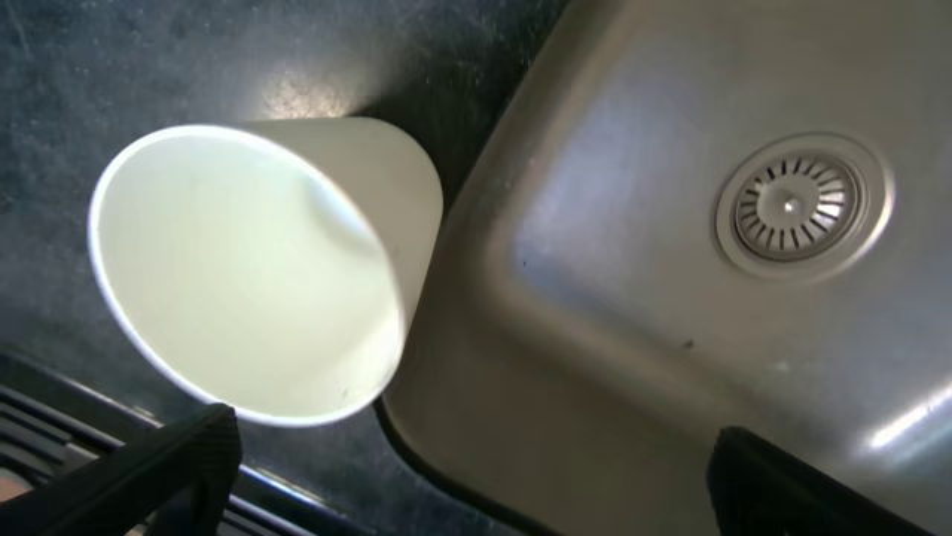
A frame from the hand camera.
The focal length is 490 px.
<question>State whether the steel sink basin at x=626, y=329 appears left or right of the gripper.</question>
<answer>Hmm, right.</answer>
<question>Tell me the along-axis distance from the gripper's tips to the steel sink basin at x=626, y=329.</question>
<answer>9.6 cm along the approach axis.</answer>
